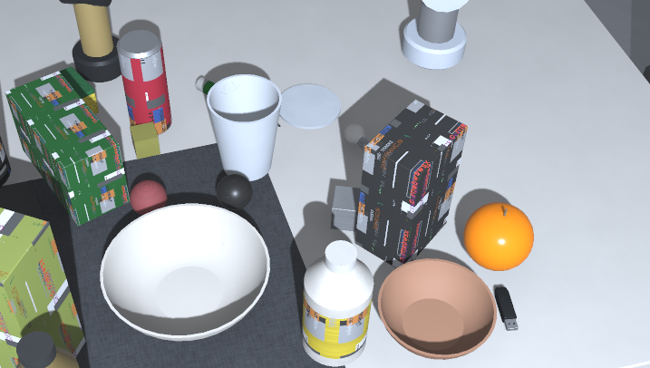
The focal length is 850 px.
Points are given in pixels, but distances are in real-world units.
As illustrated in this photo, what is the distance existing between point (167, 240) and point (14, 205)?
18.2 cm

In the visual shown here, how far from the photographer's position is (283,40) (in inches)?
48.71

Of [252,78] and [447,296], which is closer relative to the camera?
[447,296]

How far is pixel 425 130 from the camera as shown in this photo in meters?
0.885

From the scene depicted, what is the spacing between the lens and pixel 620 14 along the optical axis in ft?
8.140

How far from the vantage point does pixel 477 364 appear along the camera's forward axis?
0.880m

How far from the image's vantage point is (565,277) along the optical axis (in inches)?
37.86

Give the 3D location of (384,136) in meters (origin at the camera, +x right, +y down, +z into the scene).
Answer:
(0.062, -0.049, 0.877)

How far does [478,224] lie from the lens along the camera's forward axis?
3.050 feet

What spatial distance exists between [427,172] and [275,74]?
15.58 inches

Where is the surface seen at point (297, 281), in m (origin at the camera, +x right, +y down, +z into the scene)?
(-0.030, 0.108, 0.943)

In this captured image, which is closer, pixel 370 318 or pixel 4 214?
pixel 4 214

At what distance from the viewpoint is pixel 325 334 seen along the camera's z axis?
0.831 m

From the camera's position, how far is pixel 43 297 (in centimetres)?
76.7

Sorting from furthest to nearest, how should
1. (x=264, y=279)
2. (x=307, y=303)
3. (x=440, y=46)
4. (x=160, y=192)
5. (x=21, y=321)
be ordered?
(x=440, y=46) > (x=160, y=192) > (x=264, y=279) > (x=307, y=303) > (x=21, y=321)

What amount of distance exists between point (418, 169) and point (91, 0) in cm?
49.4

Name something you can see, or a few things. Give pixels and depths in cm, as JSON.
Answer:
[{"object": "ball", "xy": [148, 197], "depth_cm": 96.9}, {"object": "box", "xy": [408, 183], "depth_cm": 85.9}, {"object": "cube", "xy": [145, 140], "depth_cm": 104.4}, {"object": "bulb", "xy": [356, 135], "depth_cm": 107.7}]

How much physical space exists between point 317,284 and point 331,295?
0.017 metres
